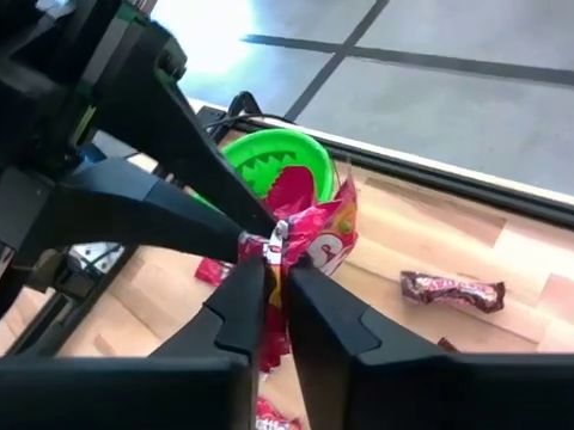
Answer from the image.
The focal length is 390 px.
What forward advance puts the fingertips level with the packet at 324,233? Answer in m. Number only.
0.010

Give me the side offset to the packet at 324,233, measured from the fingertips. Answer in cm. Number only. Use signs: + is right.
1.3

